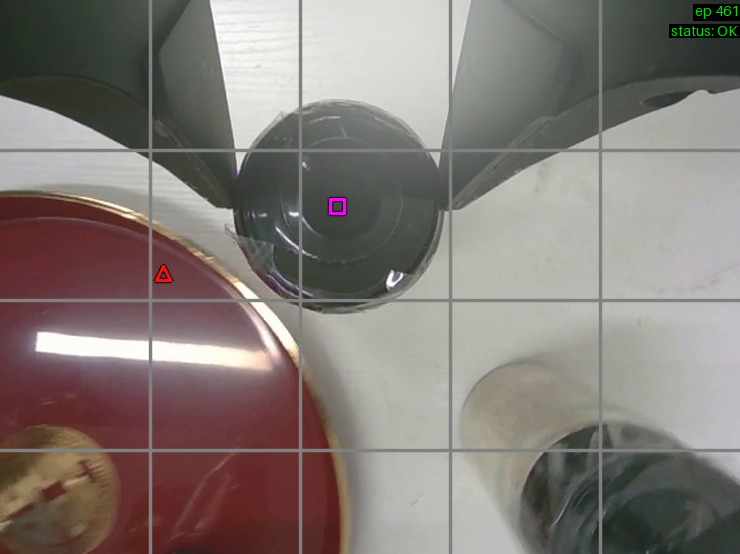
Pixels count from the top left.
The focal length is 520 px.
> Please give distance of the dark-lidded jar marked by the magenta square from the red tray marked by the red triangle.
149mm.
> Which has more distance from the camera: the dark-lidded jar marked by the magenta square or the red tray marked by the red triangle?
The red tray.
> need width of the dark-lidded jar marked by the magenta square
56mm.
